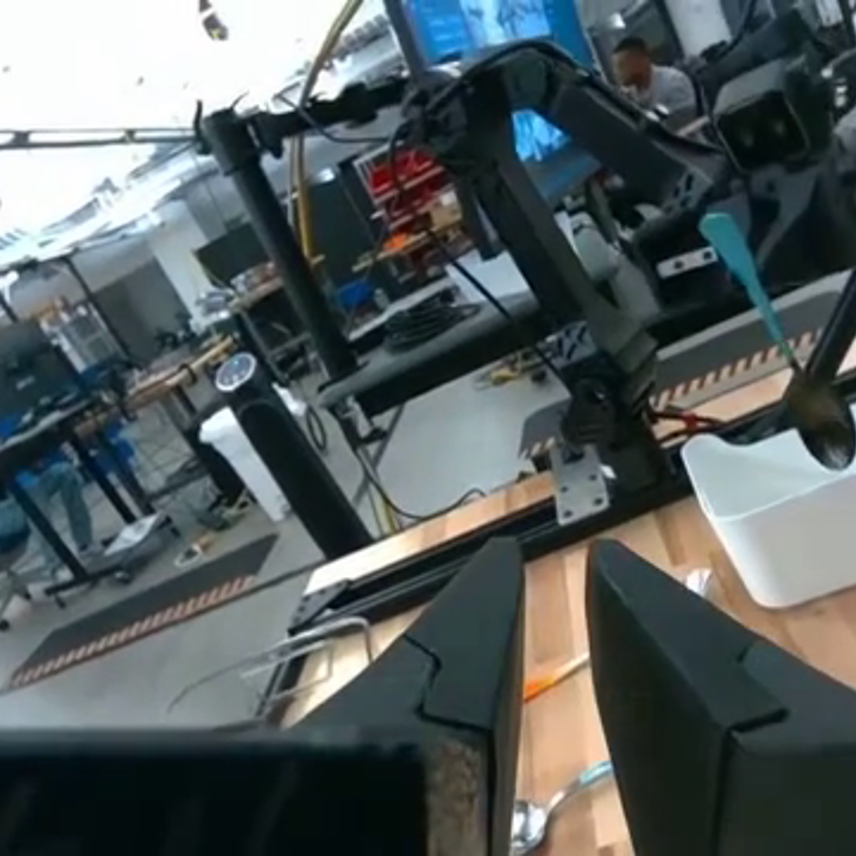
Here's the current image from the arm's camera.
Query: Would the teal handle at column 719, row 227 be cut away before the middle if you cropped the photo bit by bit from its left side?
a: yes b: no
Result: b
Query: Would the teal handle be right of centre in a horizontally flipped copy of this image?
a: yes b: no
Result: b
